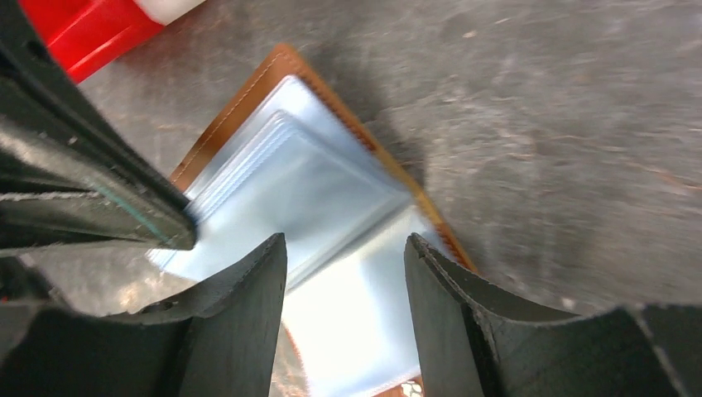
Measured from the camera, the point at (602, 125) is 5 inches away.
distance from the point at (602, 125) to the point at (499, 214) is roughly 2 inches
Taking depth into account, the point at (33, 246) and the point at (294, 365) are 5 inches apart.
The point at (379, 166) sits 6 inches from the camera.
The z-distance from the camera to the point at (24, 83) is 4 inches.
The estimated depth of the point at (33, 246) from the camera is 5 inches.
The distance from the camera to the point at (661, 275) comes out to 5 inches.
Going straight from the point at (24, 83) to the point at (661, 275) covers 8 inches.
